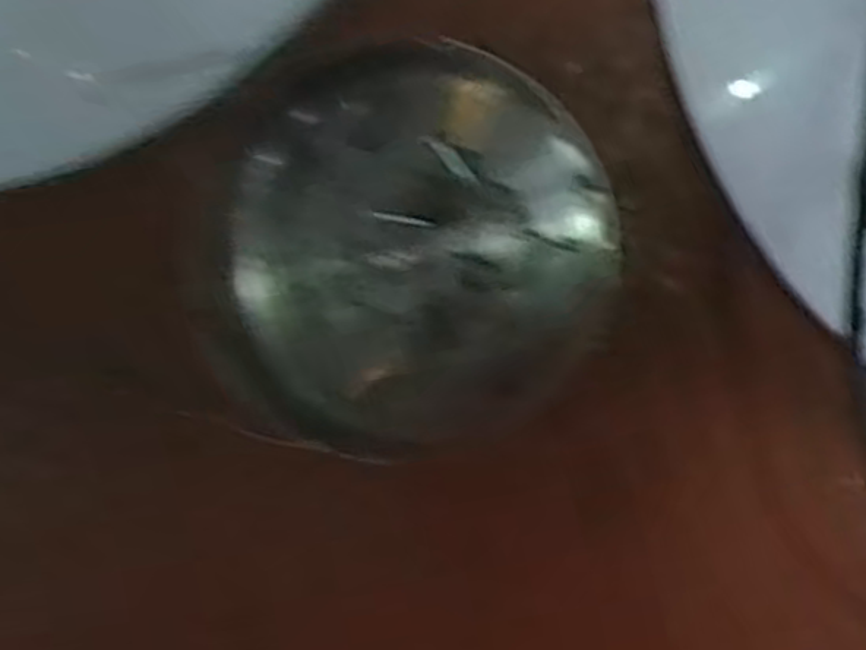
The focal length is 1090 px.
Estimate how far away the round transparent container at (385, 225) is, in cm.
32.1
